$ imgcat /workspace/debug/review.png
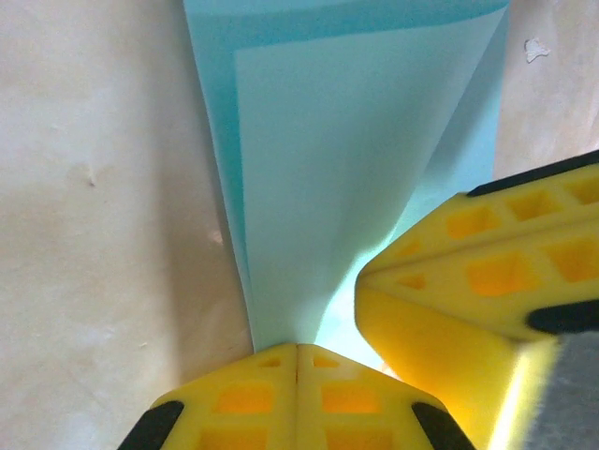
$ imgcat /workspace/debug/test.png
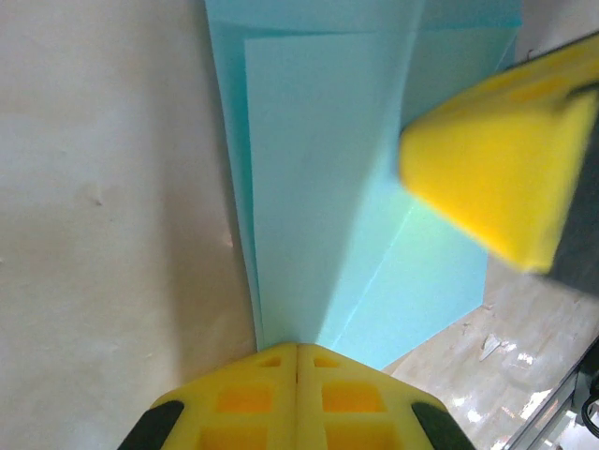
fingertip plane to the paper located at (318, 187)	0.8cm
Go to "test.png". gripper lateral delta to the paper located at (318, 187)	Right 0.5cm
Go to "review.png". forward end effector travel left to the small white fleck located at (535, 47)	6.4cm
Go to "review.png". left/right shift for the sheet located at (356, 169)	Right 1.4cm
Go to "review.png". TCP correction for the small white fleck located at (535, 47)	Right 7.8cm, then up 7.3cm
